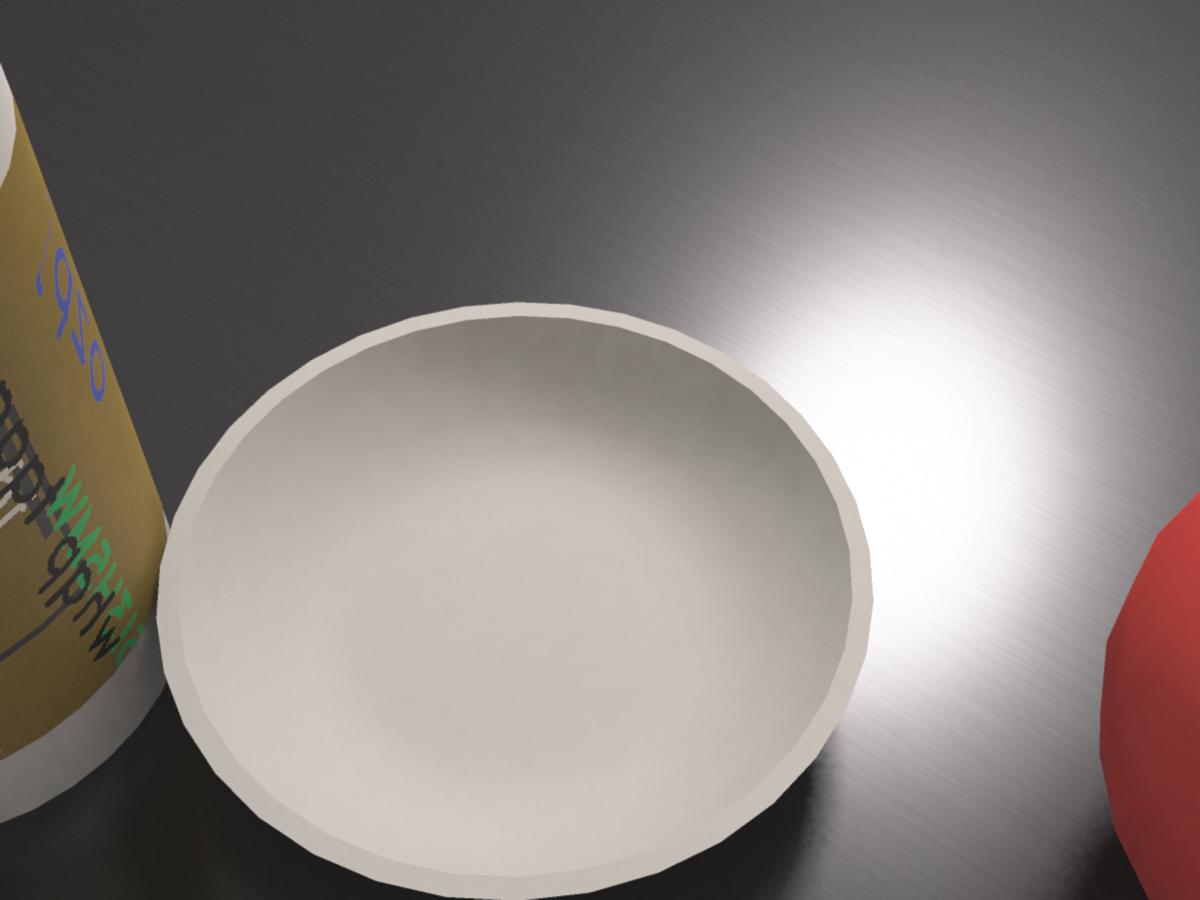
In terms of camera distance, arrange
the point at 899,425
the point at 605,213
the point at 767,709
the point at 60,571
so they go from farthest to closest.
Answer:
the point at 605,213 → the point at 899,425 → the point at 767,709 → the point at 60,571

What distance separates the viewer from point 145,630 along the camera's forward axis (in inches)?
8.47

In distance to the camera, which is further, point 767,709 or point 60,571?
point 767,709

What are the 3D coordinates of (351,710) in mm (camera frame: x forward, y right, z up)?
(218, -36, -37)

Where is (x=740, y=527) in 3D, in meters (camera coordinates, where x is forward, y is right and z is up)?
(0.234, 0.022, -0.012)

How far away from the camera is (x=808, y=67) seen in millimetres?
319

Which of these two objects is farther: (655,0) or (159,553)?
(655,0)

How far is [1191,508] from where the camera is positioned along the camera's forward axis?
18.3 cm

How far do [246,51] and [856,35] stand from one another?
0.130 metres

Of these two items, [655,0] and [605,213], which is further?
[655,0]

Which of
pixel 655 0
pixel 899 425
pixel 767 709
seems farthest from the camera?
pixel 655 0

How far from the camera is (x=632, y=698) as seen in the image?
22.0 cm

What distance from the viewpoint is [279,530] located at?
0.757 ft

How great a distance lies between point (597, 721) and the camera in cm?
21.8

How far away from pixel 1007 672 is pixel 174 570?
12.3 centimetres

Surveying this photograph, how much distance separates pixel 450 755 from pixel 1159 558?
0.098 m

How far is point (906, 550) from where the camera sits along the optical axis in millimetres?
242

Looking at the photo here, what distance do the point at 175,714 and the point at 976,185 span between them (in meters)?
0.178

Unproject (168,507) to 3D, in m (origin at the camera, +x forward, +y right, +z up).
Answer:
(0.246, -0.070, -0.009)

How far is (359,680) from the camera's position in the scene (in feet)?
0.728

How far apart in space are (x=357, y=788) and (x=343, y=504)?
4.9cm

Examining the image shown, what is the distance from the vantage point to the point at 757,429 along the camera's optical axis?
0.771ft
